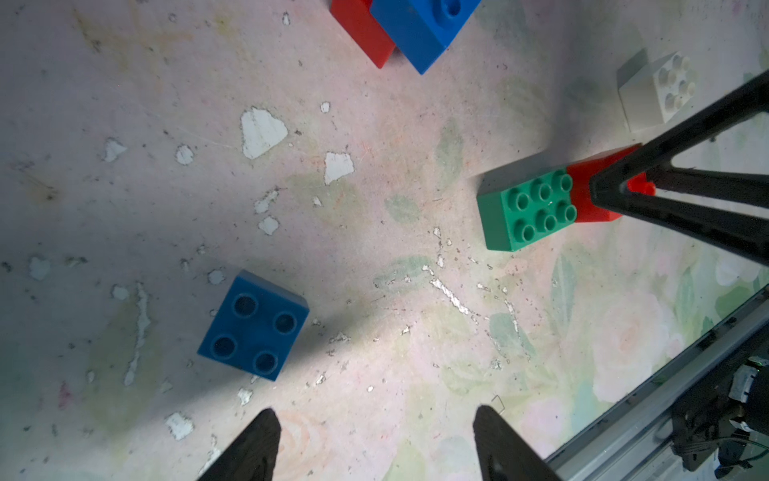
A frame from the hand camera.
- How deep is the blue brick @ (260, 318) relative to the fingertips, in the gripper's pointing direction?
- 2.3 centimetres
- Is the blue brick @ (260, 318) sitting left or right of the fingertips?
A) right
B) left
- B
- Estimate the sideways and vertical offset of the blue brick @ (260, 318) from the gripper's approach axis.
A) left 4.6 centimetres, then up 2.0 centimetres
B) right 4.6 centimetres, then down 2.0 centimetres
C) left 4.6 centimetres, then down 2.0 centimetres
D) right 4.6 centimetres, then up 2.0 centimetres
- A
